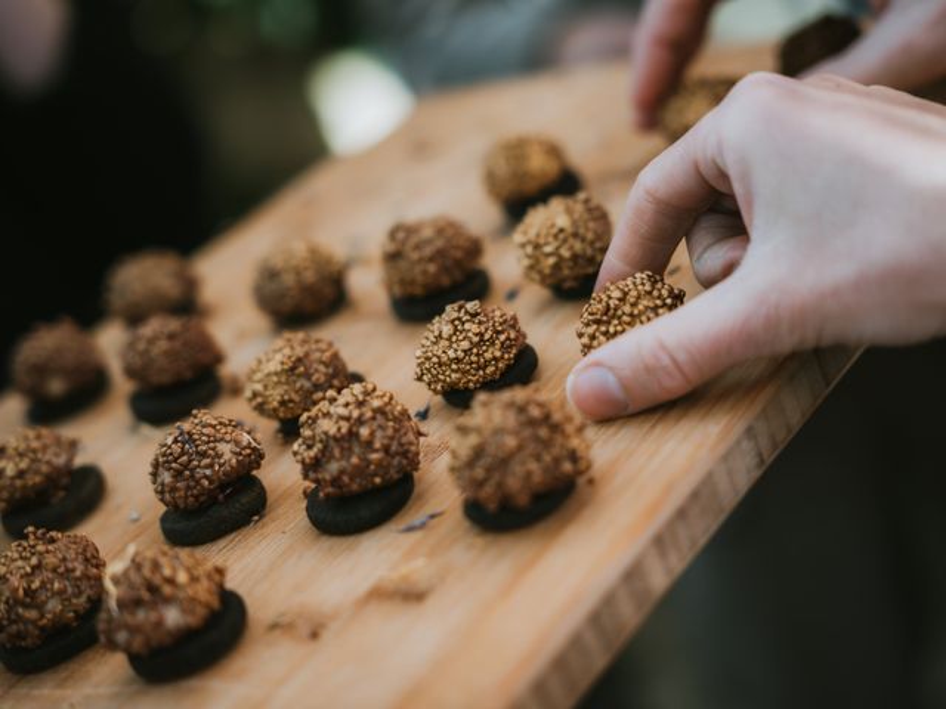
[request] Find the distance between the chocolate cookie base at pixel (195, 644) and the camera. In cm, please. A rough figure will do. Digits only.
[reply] 37
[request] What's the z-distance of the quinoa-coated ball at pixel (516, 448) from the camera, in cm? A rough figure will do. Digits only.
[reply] 37
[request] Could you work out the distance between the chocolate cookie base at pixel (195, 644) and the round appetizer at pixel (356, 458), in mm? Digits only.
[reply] 61
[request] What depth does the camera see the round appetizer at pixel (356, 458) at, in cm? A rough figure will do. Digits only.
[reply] 39
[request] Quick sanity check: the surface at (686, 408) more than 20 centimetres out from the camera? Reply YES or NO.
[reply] YES
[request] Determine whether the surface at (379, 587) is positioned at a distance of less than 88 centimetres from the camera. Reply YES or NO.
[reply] YES
